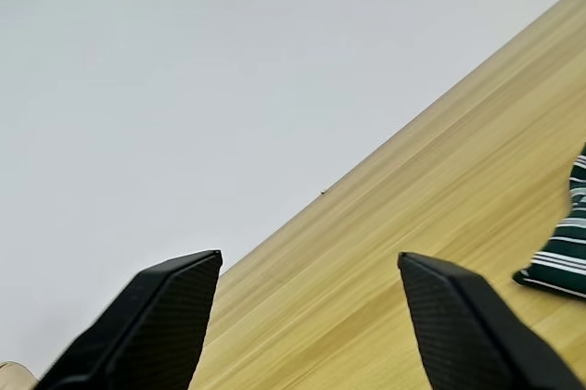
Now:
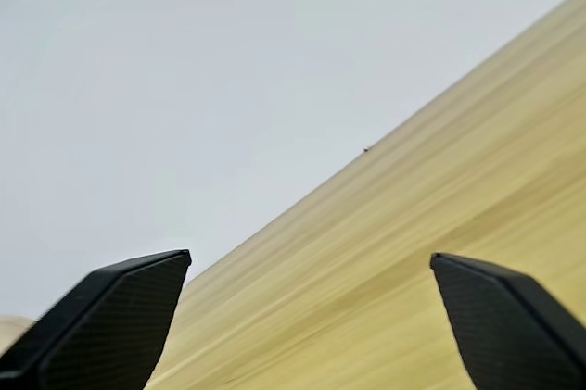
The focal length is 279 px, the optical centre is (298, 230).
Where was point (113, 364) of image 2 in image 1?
on the gripper
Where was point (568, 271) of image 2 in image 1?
hidden
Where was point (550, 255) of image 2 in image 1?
hidden
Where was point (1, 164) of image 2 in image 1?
out of view
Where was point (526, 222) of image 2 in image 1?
hidden
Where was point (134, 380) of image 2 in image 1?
on the gripper
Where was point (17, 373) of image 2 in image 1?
on the gripper
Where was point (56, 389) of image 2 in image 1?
on the gripper
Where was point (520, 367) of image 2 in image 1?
on the gripper
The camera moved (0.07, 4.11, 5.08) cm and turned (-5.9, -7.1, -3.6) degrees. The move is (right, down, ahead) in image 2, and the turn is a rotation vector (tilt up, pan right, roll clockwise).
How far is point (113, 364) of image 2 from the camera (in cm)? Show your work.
In image 1: it moves with the camera, so can't triangulate
Depth by eye ≈ 6.2 cm
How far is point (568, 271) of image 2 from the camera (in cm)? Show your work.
In image 1: hidden, so can't triangulate
Depth by eye ≈ 17.0 cm
